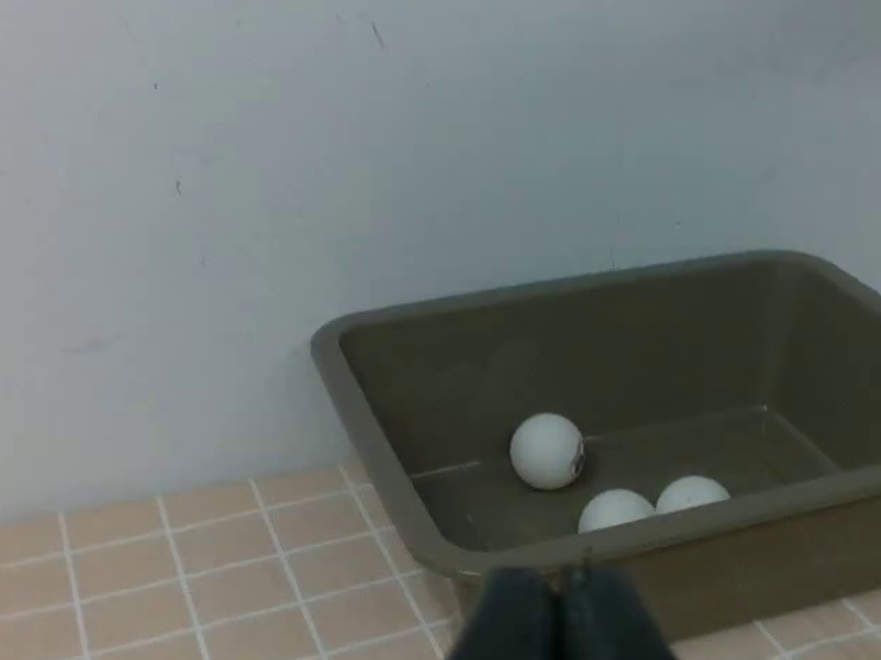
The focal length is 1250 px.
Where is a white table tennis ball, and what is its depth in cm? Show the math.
Position in the image: (546, 449)
Opposite edges: (547, 413), (547, 489)
Apparent size = 489 - 413 = 76 px
Real size ≈ 4.0 cm
Distance = focal length × real size / apparent size = 1250 × 4.0 / 76 = 65.8 cm
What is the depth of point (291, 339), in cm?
65.9
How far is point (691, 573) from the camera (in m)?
0.53
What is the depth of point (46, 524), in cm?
64.2
